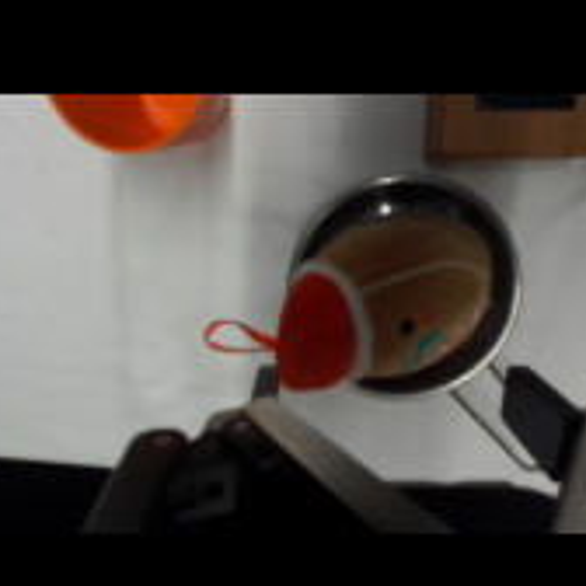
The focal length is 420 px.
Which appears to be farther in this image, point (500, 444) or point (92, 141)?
point (500, 444)

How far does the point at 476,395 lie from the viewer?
302mm

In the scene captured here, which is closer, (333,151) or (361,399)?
(333,151)

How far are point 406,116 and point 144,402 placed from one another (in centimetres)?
28.1

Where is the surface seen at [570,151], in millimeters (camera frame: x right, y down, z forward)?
(151, -77, 230)

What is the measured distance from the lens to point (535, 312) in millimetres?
285

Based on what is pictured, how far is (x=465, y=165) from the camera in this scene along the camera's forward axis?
27.1 centimetres

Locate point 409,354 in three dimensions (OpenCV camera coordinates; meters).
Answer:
(0.061, 0.032, 0.215)

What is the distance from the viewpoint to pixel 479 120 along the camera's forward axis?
0.231m

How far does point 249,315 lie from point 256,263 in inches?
1.54

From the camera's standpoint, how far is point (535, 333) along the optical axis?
11.34 inches

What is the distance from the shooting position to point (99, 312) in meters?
0.321

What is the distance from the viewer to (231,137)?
283 mm

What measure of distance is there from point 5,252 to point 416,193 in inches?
11.50

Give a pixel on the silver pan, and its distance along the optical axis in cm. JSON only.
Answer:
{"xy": [507, 273], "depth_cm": 23.9}

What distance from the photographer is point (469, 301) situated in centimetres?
21.6

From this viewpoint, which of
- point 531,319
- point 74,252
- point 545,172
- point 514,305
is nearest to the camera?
point 514,305

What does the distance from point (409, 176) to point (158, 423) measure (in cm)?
26.3

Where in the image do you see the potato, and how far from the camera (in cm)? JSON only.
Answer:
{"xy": [427, 287], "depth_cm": 20.6}
